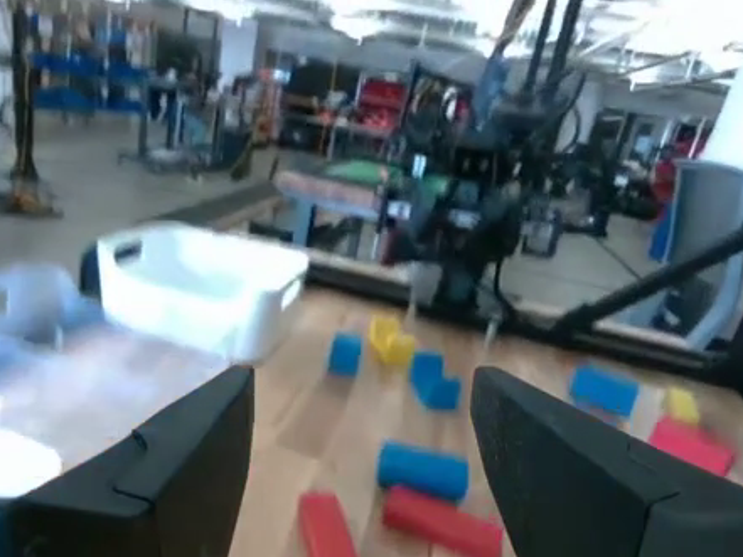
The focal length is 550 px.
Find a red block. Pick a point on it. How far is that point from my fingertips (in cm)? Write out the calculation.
Where the fingertips would meet: pixel (374, 394), depth ≈ 11.0 cm
Red block: pixel (423, 515), depth ≈ 35.5 cm
Forward = object depth - fingertip depth = 35.5 - 11.0 = 24.5 cm
Right of the fingertips ≈ 5.5 cm
Down from the fingertips ≈ 12.2 cm
Total distance = √(forward² + right² + down²) = √(24.5² + 5.5² + 12.2²) = 27.9 cm
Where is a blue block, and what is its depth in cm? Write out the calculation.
Pixel: (415, 468)
Opposite edges: (378, 462), (467, 481)
Span in pixels = √((467 - 378)² + (481 - 462)²) = 91 px
Actual span ≈ 6.3 cm
Distance from the camera = focal length × actual span / span in pixels = 550 × 6.3 / 91 = 38.1 cm
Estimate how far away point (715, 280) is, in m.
1.521
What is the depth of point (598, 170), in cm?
187.8
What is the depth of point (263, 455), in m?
0.409
